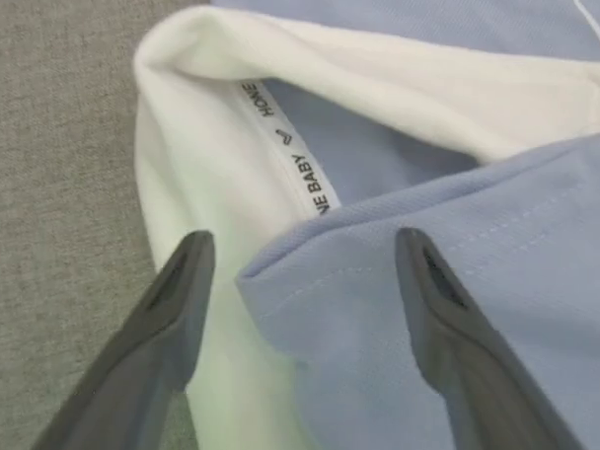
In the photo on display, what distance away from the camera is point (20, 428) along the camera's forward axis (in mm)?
121

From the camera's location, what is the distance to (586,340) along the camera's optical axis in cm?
12.5

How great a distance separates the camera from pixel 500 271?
0.122 metres

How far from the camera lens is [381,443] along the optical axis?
118 mm

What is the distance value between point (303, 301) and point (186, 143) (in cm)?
4.9

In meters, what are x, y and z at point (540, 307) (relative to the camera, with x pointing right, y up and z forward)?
(0.060, -0.021, 0.122)

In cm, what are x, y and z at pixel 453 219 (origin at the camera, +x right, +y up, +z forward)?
(3.8, 0.1, 11.9)

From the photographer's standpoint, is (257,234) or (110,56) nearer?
(257,234)

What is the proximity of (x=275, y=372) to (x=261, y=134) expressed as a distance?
63mm

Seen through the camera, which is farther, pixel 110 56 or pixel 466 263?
pixel 110 56

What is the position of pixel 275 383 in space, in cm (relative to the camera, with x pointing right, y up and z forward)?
(-0.6, -4.0, 12.2)

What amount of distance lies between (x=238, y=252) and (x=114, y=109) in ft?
0.190

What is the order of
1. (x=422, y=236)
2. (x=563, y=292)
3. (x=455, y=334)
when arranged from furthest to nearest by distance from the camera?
(x=563, y=292)
(x=422, y=236)
(x=455, y=334)

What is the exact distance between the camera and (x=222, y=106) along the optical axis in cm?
12.7

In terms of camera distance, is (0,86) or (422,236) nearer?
(422,236)

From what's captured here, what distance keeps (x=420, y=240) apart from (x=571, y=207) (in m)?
0.051

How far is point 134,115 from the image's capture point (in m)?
0.137

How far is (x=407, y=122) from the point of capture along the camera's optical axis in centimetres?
12.5

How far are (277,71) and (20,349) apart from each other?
99mm

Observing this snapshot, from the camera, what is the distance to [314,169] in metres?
0.131

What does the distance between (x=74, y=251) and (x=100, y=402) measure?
7.2 centimetres

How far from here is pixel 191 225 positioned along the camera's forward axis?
0.122m

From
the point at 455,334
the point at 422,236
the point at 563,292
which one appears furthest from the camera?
the point at 563,292
